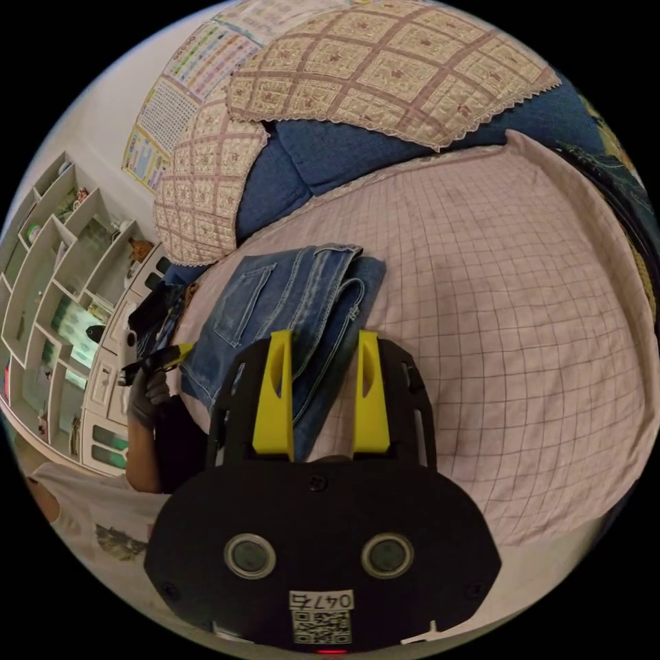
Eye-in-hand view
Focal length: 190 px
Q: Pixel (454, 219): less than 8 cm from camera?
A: No.
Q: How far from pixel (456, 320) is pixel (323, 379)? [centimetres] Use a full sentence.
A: distance from pixel (323, 379) to pixel (456, 320) is roughly 12.8 cm
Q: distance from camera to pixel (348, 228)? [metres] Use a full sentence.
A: Pixel (348, 228) lies at roughly 0.295 m from the camera.
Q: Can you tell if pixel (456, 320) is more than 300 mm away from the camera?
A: No.
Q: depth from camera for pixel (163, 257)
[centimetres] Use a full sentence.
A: Measured from the camera, pixel (163, 257) is 111.9 cm away.
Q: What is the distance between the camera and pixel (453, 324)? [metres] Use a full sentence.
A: The distance from the camera to pixel (453, 324) is 0.144 m.
